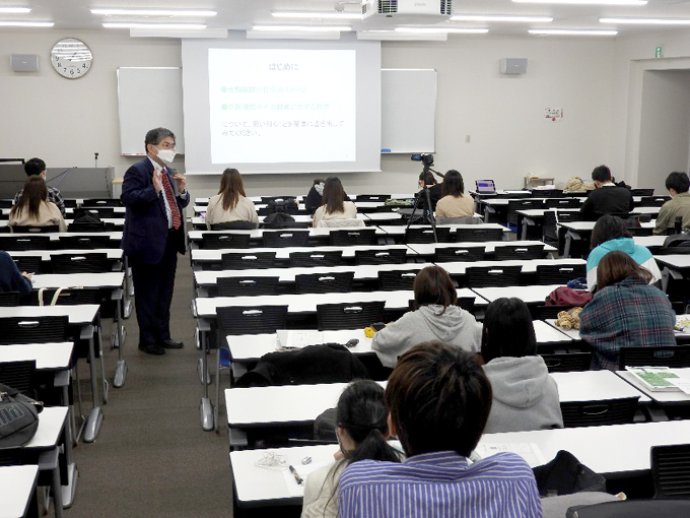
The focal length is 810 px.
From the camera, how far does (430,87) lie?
14172 mm

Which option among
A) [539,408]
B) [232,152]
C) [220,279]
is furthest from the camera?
[232,152]

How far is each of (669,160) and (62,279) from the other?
12314mm

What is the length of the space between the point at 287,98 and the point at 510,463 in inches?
489

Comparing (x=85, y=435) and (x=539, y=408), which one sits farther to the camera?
(x=85, y=435)

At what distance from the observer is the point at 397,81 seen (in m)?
14.0

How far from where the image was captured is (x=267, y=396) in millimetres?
3535

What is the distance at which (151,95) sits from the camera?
13.1 meters

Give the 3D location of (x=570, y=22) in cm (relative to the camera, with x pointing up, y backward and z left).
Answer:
(363, -1241, -347)

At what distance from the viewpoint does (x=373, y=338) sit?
13.6 ft

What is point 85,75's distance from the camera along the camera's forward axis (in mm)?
13062

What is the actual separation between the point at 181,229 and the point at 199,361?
3.45ft

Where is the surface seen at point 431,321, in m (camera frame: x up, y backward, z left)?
(-0.31, -4.00, -0.43)

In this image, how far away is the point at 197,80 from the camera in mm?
13125

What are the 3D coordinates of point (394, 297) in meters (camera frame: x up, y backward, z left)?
(-0.26, -5.50, -0.34)

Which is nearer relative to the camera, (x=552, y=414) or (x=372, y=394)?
(x=372, y=394)

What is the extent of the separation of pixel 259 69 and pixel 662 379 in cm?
1073

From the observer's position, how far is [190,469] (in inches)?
177

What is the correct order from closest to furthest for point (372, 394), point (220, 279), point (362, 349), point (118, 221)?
point (372, 394), point (362, 349), point (220, 279), point (118, 221)

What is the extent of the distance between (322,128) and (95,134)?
12.3 ft

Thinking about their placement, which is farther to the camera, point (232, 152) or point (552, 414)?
point (232, 152)

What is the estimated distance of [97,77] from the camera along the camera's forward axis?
13102 millimetres

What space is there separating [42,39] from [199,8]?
12.0 ft
